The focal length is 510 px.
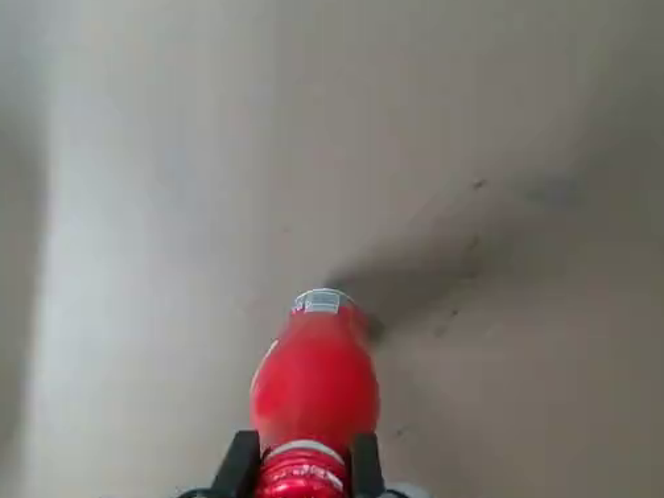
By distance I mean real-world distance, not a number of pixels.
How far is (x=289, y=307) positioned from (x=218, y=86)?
5.60 inches

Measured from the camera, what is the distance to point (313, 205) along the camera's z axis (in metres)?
0.320

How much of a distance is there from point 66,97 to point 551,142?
0.968 ft

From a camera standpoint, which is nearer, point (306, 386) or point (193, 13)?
point (306, 386)

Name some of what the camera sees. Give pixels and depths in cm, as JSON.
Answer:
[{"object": "cola", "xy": [314, 394], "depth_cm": 17.1}]

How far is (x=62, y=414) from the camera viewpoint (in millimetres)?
349

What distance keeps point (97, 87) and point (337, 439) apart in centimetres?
26.8

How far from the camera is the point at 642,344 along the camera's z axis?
0.322m

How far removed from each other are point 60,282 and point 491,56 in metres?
0.305

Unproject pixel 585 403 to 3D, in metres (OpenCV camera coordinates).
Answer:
(0.168, 0.102, 0.330)

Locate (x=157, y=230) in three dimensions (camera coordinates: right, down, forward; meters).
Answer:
(-0.111, -0.011, 0.327)

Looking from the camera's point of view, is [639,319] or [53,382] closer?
[639,319]

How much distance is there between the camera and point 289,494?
0.123 meters

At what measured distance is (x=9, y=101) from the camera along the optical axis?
32.0cm

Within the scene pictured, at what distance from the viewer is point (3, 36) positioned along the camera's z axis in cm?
31.4

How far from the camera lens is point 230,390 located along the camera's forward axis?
340mm

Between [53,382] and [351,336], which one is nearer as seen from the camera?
[351,336]

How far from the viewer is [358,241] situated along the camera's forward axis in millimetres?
322
